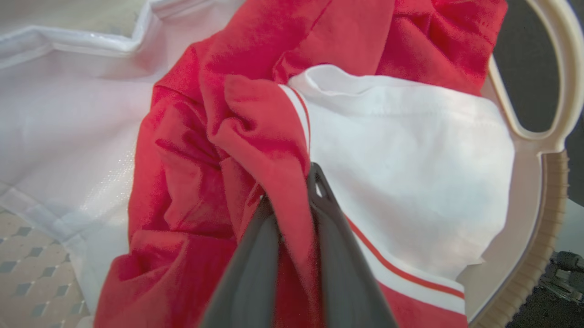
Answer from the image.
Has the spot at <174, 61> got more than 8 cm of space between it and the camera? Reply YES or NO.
YES
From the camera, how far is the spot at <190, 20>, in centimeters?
Maybe 11.6 cm.
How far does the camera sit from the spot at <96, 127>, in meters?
0.123 m from the camera.
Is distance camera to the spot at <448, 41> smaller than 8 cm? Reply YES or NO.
NO
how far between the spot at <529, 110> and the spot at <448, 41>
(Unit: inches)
My estimate is 2.5 in.
